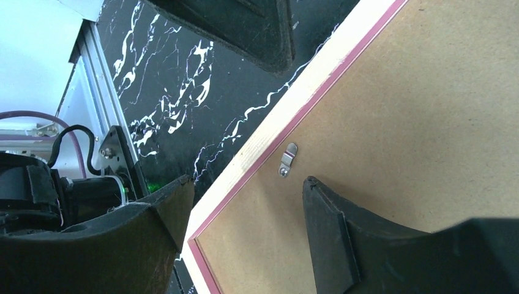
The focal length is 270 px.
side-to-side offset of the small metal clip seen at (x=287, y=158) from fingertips 25 mm to the right, more or less.
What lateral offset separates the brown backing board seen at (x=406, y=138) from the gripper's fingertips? Best guess: 78 mm to the right.
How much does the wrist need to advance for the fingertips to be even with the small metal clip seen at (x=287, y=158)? 21 mm along the approach axis.
